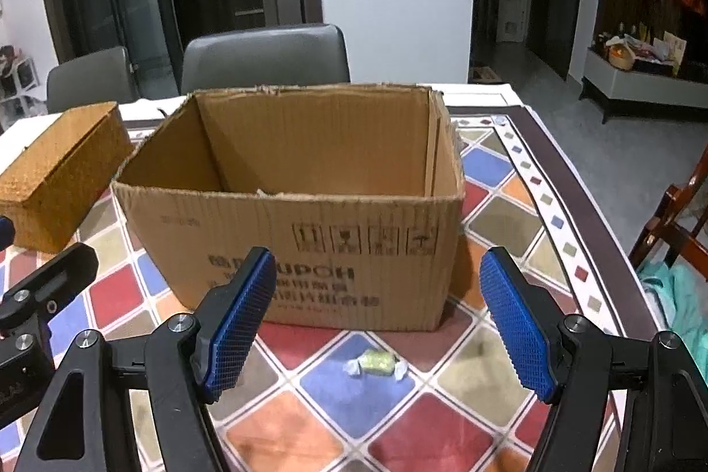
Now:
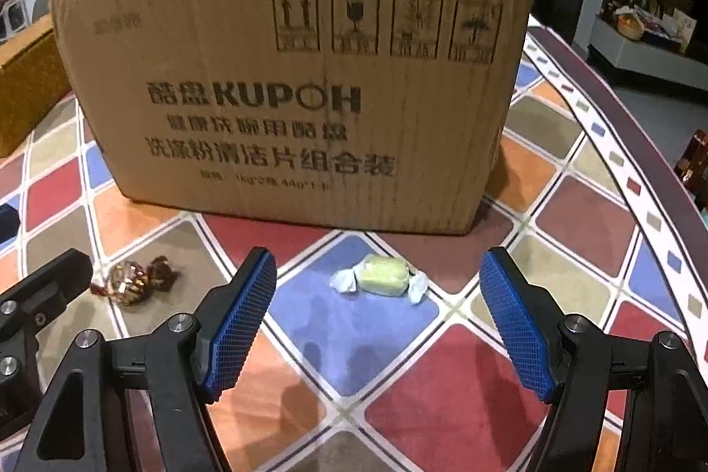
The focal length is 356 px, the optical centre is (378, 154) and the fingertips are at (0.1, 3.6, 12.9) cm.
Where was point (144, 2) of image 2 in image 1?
[198, 215]
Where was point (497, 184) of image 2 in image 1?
[462, 287]
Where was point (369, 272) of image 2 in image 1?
[368, 361]
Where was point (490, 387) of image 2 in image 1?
[450, 431]
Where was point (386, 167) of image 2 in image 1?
[374, 302]
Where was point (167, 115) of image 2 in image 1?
[223, 272]
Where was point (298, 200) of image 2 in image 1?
[317, 315]
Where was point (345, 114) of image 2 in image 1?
[345, 279]
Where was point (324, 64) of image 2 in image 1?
[329, 257]
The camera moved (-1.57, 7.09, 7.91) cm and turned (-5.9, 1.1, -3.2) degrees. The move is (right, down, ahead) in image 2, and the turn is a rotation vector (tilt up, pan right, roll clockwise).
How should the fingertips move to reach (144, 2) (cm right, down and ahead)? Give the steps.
Match in image 1: (198, 215)
Lens distortion: too large to triangulate
Depth ≈ 11.0 cm
Right of the camera ≈ -9.4 cm
Down from the camera ≈ -6.1 cm
From the fingertips = (right, down, depth) − fingertips = (-9.4, -6.1, 11.0) − (0.1, 3.6, 12.9) = (-9.5, -9.7, -1.9) cm
Is that point where the fingertips would close? no
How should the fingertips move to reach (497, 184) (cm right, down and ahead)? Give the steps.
Match in image 1: (462, 287)
Lens distortion: too large to triangulate
Depth ≈ 22.8 cm
Right of the camera ≈ 7.9 cm
Down from the camera ≈ 2.0 cm
From the fingertips = (right, down, depth) − fingertips = (7.9, 2.0, 22.8) − (0.1, 3.6, 12.9) = (7.8, -1.6, 9.9) cm
Is that point where the fingertips would close? no
